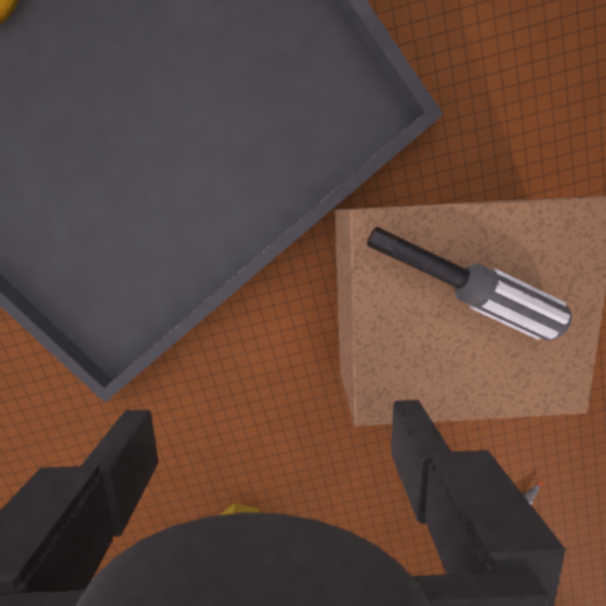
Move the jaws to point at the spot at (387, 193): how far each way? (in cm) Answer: right 6.3 centimetres, up 9.2 centimetres
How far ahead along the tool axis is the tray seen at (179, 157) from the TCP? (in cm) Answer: 9.5 centimetres
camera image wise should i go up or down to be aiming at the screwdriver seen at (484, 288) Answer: up
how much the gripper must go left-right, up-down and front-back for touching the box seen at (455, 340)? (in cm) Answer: right 8.2 centimetres, up 2.6 centimetres, forward 3.1 centimetres
